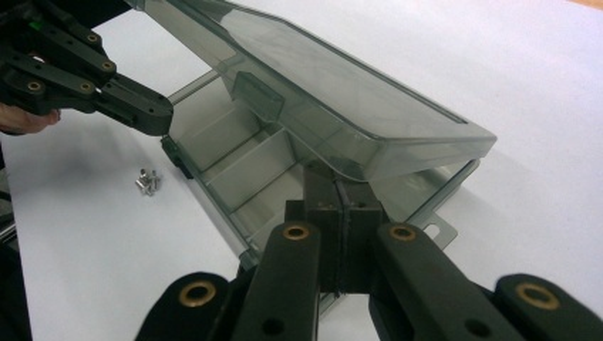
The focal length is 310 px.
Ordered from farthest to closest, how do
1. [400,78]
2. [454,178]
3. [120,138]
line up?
[120,138]
[400,78]
[454,178]

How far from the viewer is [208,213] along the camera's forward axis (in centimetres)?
22.7

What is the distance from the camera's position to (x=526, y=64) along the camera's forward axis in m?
0.252

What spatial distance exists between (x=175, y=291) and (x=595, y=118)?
0.283m

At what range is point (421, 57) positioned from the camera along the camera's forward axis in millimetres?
278

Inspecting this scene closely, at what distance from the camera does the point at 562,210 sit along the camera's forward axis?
0.604 ft

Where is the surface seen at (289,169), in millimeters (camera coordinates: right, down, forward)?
(-9, 0, 235)

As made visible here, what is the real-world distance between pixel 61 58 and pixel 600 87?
367mm

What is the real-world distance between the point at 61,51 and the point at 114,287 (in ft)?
0.500

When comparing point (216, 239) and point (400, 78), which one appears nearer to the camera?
point (216, 239)

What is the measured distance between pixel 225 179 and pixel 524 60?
260 millimetres

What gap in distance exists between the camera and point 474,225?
18.9 centimetres

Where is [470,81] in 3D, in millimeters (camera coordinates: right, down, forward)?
(139, -73, 253)

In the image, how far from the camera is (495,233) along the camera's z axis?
18.4 centimetres

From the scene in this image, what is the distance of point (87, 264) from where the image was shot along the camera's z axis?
0.221 meters

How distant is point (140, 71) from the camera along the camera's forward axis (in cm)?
34.3

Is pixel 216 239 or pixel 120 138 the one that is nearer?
pixel 216 239
